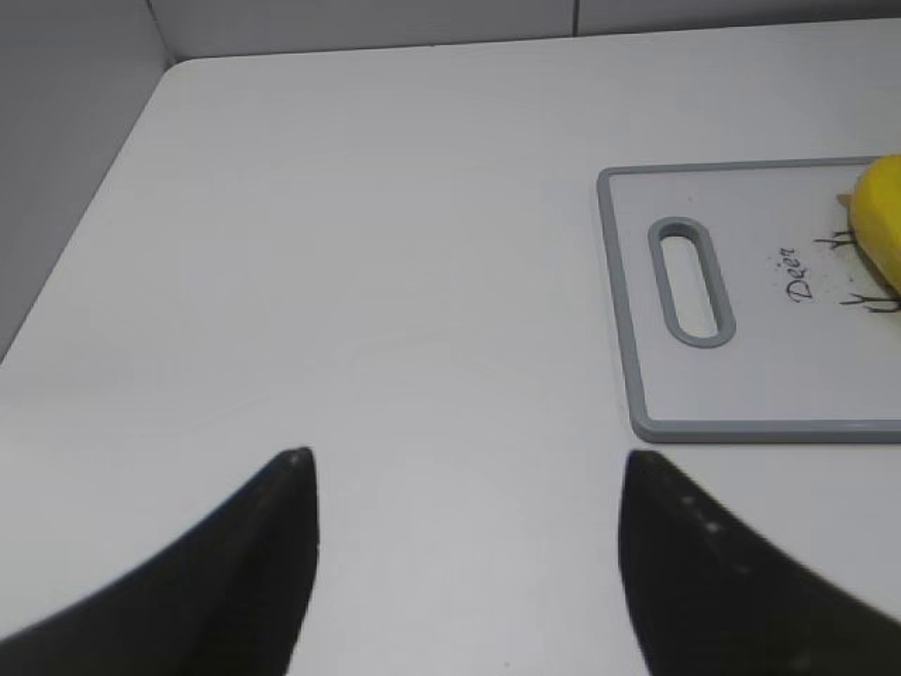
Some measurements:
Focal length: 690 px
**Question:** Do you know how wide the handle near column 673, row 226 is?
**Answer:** About 4.0 cm

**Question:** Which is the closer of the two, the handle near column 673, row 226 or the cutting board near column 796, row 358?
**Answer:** The cutting board

